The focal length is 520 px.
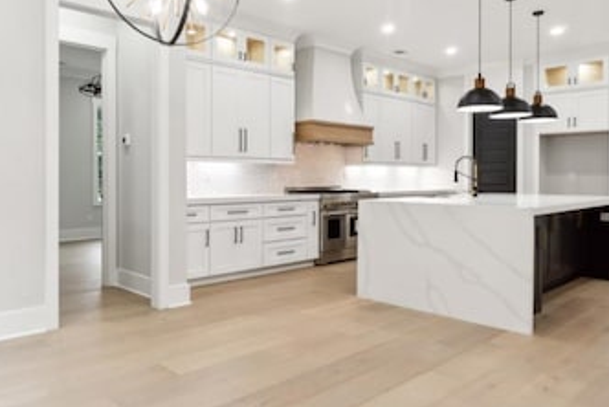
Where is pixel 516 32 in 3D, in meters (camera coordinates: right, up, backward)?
(2.48, 2.05, -6.32)

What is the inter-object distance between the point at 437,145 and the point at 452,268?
198 inches

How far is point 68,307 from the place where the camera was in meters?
4.03

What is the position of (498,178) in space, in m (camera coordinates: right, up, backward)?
(2.86, 0.39, -8.06)

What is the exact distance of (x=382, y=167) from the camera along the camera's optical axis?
818 cm

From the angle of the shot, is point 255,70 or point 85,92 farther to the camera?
point 85,92

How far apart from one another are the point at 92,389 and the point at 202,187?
3324 mm

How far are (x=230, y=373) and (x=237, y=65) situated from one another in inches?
145

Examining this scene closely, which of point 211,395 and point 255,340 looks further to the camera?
point 255,340

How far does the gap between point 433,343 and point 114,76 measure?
3692mm

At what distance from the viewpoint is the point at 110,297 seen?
437cm

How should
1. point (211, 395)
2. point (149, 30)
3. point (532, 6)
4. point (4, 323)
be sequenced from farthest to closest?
point (532, 6) > point (149, 30) > point (4, 323) > point (211, 395)

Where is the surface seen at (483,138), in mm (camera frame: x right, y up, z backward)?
(2711, 1019, -8237)

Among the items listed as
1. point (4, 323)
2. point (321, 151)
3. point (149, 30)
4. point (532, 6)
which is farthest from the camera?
point (321, 151)

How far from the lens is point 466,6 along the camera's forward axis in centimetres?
538

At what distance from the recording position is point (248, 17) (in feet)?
18.3

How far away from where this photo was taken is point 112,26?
185 inches

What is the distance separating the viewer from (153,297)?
13.6ft

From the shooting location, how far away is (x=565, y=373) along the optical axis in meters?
2.97

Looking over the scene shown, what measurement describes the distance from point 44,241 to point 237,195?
281 cm

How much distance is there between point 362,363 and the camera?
9.81 feet

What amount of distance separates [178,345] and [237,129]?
115 inches

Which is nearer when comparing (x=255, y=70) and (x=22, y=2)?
(x=22, y=2)
